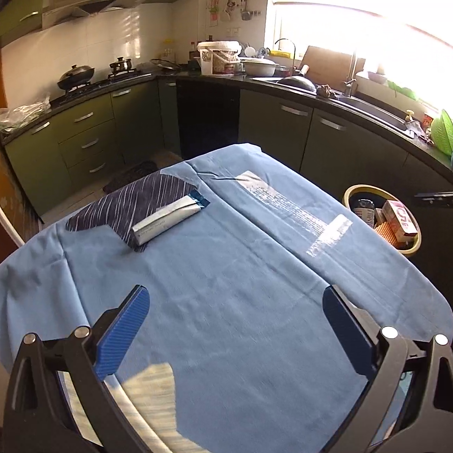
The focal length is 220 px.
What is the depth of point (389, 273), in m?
0.258
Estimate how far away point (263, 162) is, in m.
0.410
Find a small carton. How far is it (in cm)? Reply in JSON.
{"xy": [395, 211], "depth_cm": 42.4}
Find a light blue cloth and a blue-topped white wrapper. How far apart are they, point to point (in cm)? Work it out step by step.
Light blue cloth: at (265, 376), depth ≈ 17.3 cm
Blue-topped white wrapper: at (192, 203), depth ≈ 31.6 cm
Difference across the image ≈ 20.7 cm
Depth difference = 31.6 - 17.3 = 14.3 cm
Distance = √(difference across the image² + depth difference²) = √(20.7² + 14.3²) = 25.2 cm
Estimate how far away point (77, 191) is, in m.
1.342
